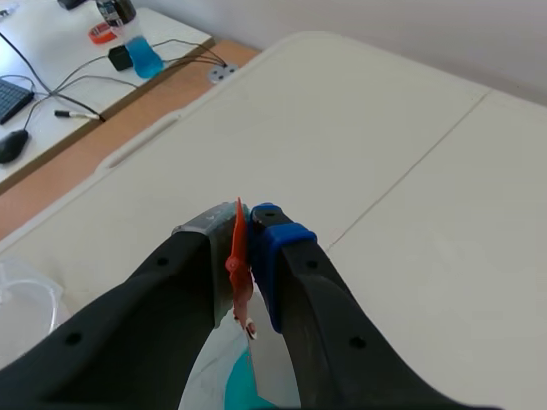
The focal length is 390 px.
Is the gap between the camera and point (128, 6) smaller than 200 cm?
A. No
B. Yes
B
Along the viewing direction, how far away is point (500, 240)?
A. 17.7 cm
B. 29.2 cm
B
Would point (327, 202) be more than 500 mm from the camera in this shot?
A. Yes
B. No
B
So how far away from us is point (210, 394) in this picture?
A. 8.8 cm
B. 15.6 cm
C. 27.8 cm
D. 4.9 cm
C
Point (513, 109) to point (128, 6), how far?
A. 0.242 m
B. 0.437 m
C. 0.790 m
C
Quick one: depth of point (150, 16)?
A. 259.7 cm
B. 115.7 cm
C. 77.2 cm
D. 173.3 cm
B
